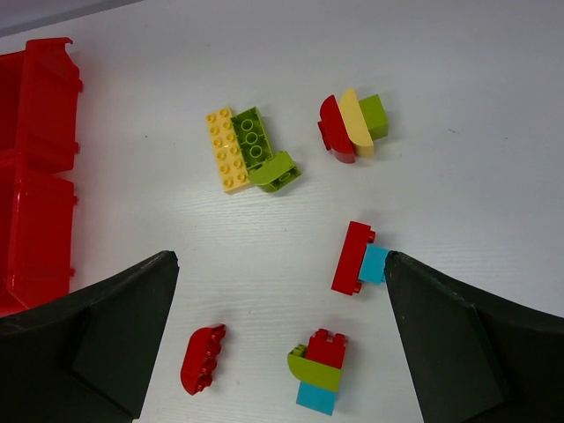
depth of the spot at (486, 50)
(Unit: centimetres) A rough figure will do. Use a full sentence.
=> The spot at (486, 50) appears at a camera distance of 33 centimetres.
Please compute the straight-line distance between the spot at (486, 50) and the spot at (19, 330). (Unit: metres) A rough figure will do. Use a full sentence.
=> The distance from the spot at (486, 50) to the spot at (19, 330) is 0.41 metres.
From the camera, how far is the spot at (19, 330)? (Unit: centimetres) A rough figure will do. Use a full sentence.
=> Measured from the camera, the spot at (19, 330) is 7 centimetres away.
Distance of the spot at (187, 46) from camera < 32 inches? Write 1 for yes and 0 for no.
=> 1
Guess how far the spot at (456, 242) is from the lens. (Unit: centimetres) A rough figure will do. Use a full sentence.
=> The estimated depth of the spot at (456, 242) from the camera is 31 centimetres.
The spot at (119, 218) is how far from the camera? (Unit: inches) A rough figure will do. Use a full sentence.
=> Seen from the camera, the spot at (119, 218) lies at a depth of 16 inches.
